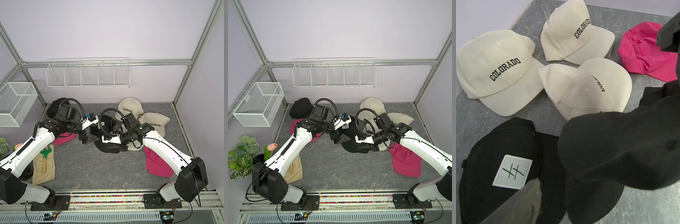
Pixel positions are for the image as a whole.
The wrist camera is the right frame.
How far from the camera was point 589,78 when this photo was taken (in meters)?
0.341

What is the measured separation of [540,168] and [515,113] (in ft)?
0.527

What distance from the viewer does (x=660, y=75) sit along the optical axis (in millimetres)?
373

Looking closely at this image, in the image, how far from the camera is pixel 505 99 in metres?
0.449

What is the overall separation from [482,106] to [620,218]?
1.387 feet

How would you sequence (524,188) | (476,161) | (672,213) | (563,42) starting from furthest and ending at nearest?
(563,42) > (476,161) > (672,213) > (524,188)

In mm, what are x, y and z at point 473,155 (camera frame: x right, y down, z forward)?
(-166, 75, 344)

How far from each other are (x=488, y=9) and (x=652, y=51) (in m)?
0.543

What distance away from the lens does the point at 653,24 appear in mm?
404

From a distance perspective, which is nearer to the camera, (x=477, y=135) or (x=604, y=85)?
(x=604, y=85)

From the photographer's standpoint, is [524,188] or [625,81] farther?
[625,81]

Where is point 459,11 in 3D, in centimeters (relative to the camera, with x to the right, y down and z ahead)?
(-28.7, -26.3, 49.8)

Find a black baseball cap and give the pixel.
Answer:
(625, 147)

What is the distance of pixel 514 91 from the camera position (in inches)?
17.68

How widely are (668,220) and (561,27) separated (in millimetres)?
509

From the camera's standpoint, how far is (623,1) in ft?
1.750

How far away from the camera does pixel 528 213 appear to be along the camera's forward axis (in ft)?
0.327

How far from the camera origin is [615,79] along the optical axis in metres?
0.383
